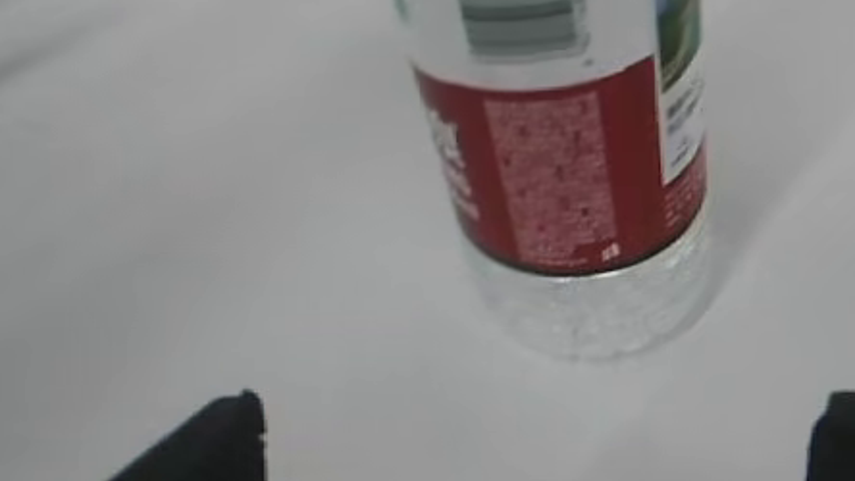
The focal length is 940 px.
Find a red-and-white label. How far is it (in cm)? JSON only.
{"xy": [555, 24], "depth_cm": 16.5}
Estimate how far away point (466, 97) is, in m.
0.180
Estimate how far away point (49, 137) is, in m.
0.352
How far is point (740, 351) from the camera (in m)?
0.232
